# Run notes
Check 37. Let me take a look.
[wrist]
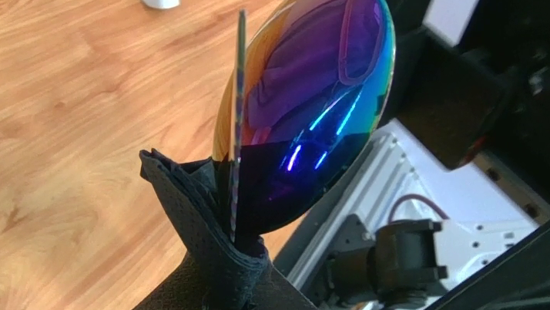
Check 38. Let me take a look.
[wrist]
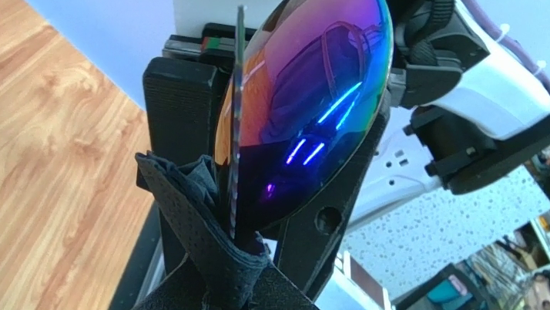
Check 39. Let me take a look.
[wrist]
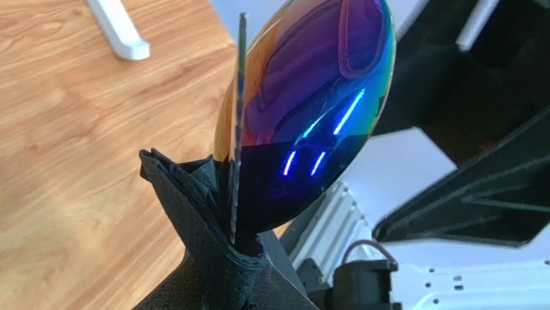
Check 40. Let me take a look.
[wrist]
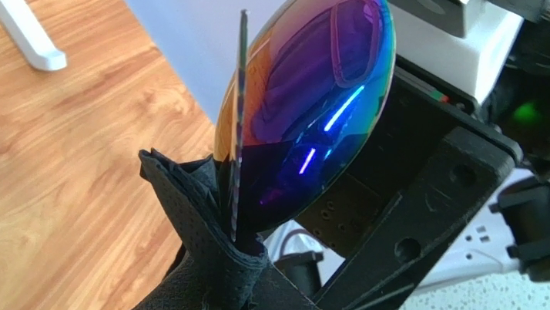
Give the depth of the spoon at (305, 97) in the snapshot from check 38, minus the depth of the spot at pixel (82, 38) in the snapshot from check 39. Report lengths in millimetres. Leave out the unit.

-432

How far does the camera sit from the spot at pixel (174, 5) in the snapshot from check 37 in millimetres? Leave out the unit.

574

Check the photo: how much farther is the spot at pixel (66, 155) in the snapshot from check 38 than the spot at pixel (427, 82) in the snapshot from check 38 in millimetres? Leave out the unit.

326

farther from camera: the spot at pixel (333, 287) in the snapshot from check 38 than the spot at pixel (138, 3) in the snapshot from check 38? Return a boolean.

True

